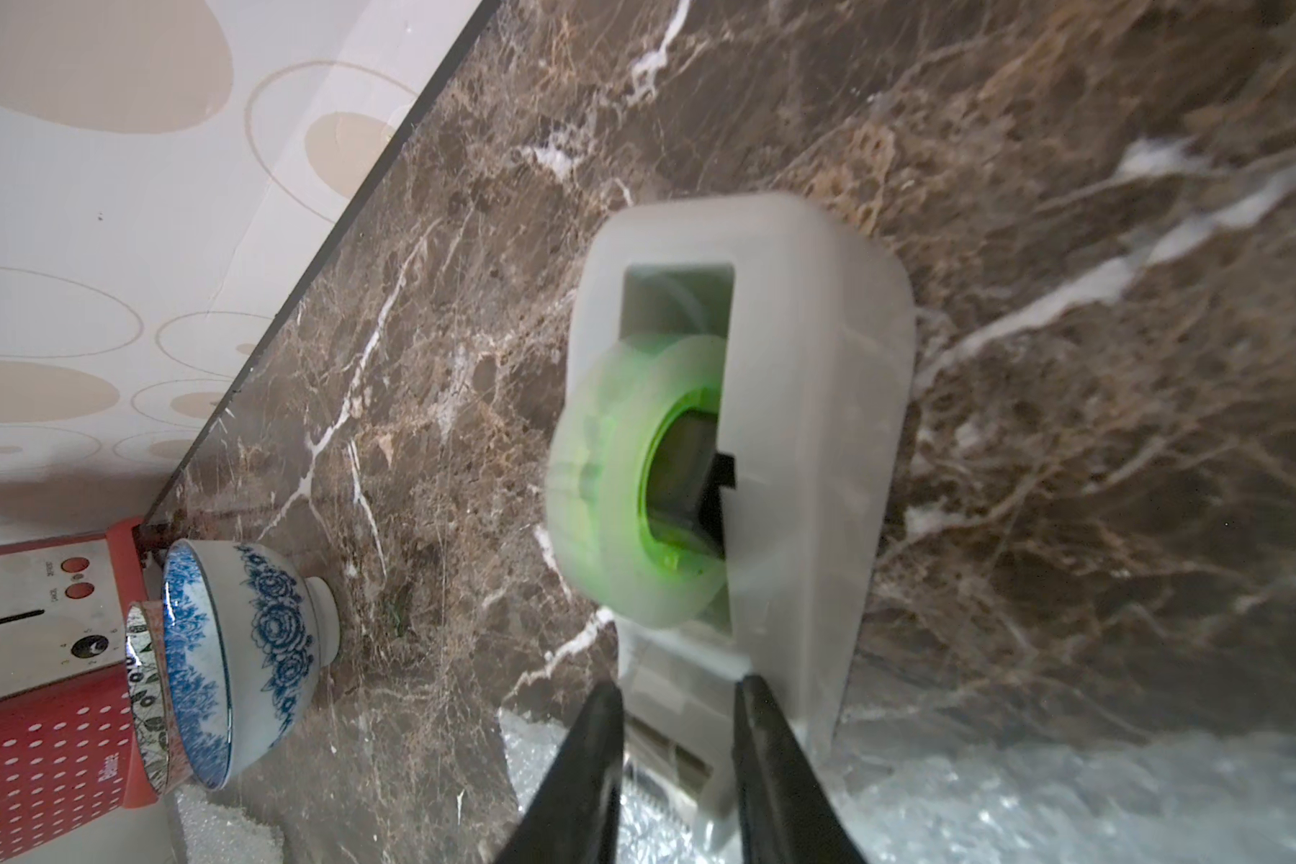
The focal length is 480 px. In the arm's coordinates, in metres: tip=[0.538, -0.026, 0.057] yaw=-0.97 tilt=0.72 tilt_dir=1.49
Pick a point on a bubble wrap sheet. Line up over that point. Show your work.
Bubble wrap sheet: at (1220, 778)
Spot straight below the gripper: (708, 680)
Offset right in the image ≈ 0.082 m
Offset up in the image ≈ -0.001 m
Image right, in the arm's axes = (cos(yaw), sin(yaw)) = (cos(-0.97), sin(-0.97)) = (0.565, -0.825)
Image up, in the arm's axes = (-sin(yaw), cos(yaw)) = (0.825, 0.565)
Move = offset right × image right + offset up × image up = 0.082 × (0.565, -0.825) + (-0.001) × (0.825, 0.565) = (0.046, -0.068) m
Target = tip + move = (0.538, -0.026) + (0.046, -0.068) = (0.584, -0.094) m
Distance to move = √(0.046² + (-0.068)²) = 0.082 m
Lined up before moving (within 0.02 m)? 0.082 ≥ 0.02, so no
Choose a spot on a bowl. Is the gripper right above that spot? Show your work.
Bowl: at (250, 619)
Spot straight below the gripper: (708, 680)
Offset right in the image ≈ -0.237 m
Offset up in the image ≈ -0.038 m (as if seen from straight overhead; perspective puts the point's pixel above the landing spot)
Image right, in the arm's axes = (cos(yaw), sin(yaw)) = (cos(-0.97), sin(-0.97)) = (0.565, -0.825)
Image up, in the arm's axes = (-sin(yaw), cos(yaw)) = (0.825, 0.565)
Move = offset right × image right + offset up × image up = -0.237 × (0.565, -0.825) + (-0.038) × (0.825, 0.565) = (-0.165, 0.174) m
Target = tip + move = (0.538, -0.026) + (-0.165, 0.174) = (0.373, 0.148) m
Distance to move = √((-0.165)² + 0.174²) = 0.240 m
Lined up (within 0.02 m)? 0.240 ≥ 0.02, so no
